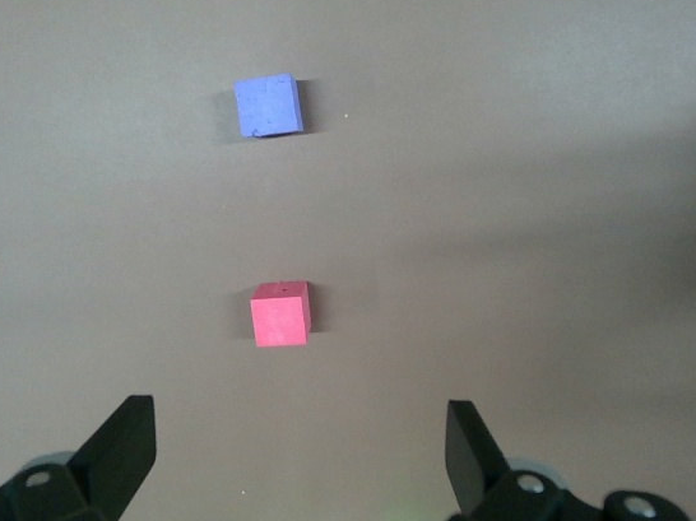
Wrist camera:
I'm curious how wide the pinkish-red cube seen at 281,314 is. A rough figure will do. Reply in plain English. The physical width of the pinkish-red cube seen at 281,314 comes out to 7 centimetres.
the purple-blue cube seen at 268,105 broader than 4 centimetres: yep
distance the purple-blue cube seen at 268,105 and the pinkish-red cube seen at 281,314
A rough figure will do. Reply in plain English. The direct distance between the purple-blue cube seen at 268,105 and the pinkish-red cube seen at 281,314 works out to 23 centimetres.
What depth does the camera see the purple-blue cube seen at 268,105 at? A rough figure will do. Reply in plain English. From the look of it, the purple-blue cube seen at 268,105 is 52 centimetres from the camera.
